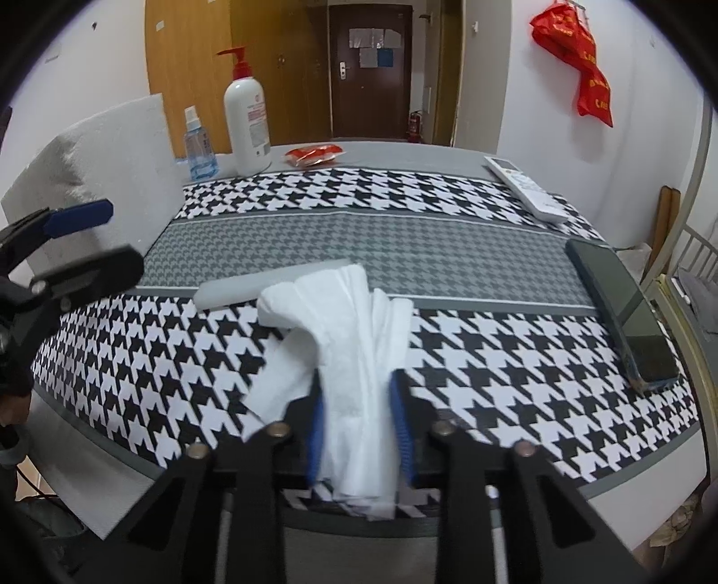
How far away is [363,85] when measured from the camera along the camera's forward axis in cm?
269.5

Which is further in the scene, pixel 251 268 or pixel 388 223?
pixel 388 223

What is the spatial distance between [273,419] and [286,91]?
224.1 centimetres

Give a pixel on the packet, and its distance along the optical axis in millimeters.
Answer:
[313,155], 324 millimeters

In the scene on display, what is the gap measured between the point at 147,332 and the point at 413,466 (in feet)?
0.62

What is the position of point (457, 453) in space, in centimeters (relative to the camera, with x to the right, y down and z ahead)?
(2.6, 3.9, 6.2)

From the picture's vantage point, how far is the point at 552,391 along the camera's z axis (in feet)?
0.40

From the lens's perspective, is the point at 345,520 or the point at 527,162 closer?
the point at 345,520

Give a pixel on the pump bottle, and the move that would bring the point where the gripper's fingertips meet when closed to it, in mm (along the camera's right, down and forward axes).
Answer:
(247, 126), offset (-149, -273, 154)

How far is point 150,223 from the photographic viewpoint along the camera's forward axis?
22.1 centimetres

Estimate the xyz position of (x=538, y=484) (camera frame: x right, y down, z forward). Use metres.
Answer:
(0.044, 0.044, 0.046)

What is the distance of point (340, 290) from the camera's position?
0.421 ft

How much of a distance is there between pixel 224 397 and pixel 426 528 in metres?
0.12

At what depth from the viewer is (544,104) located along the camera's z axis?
774mm

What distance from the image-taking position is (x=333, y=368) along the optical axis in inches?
4.08

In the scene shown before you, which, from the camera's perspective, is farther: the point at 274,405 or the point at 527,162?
the point at 527,162

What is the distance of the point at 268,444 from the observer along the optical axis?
0.216 ft

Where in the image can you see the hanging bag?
(583, 59)

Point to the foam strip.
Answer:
[267,281]

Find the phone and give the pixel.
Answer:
(623, 314)

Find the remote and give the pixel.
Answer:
(525,186)

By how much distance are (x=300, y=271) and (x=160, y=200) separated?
0.22m

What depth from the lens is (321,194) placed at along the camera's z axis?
0.28 meters
